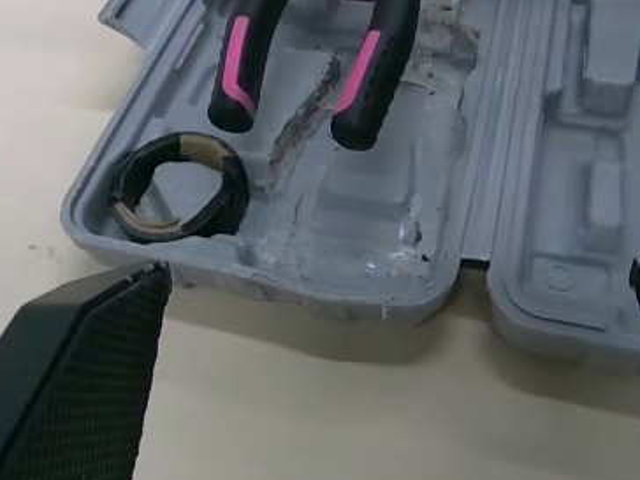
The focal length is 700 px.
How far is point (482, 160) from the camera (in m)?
0.218
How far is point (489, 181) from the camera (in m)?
0.213
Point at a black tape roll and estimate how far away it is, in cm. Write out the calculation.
Location: (220, 217)
Edge pixels: (112, 194), (244, 178)
Size in pixels = sqrt((244 - 112)^2 + (194 - 178)^2) = 133 px
Actual size: about 4.4 cm
Depth = focal length * actual size / size in pixels = 700 * 4.4 / 133 = 23.2 cm
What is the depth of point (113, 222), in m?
0.227
